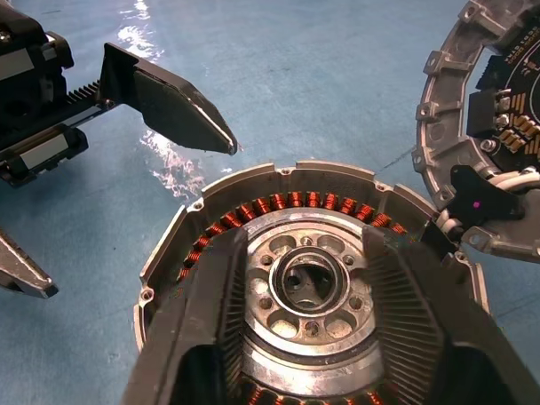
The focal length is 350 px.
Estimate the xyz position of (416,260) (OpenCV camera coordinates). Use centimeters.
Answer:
(3.1, 1.3, 7.6)

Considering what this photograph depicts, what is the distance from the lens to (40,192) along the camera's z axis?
171 mm

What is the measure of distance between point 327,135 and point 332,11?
0.598 ft

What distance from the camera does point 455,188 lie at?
0.11m

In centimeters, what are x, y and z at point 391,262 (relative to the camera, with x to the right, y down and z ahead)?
(2.7, 1.4, 7.9)

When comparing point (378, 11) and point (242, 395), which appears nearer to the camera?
point (242, 395)

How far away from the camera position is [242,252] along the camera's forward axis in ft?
0.28

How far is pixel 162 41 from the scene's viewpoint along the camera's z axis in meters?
0.28

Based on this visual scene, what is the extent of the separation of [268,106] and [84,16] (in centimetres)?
23.2

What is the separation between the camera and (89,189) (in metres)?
0.17

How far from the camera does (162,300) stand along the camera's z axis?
0.09 metres

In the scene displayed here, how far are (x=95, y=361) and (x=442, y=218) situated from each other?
4.81 inches

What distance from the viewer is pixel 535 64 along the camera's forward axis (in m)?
0.10

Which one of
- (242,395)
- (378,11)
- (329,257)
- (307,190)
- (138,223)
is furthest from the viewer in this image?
(378,11)

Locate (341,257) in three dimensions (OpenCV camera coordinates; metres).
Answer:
(0.020, 0.015, 0.099)

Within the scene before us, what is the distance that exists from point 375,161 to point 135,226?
0.12 metres

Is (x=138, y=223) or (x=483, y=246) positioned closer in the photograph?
(x=483, y=246)

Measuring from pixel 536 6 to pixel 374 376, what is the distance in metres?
0.11

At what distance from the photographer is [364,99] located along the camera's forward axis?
21.6 centimetres

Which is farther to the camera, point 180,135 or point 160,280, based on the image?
point 180,135

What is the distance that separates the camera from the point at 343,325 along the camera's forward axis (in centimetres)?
9.0

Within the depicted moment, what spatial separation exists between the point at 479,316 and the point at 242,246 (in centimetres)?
5.1

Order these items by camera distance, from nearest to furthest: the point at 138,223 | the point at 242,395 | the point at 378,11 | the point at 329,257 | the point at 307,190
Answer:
the point at 242,395, the point at 329,257, the point at 307,190, the point at 138,223, the point at 378,11
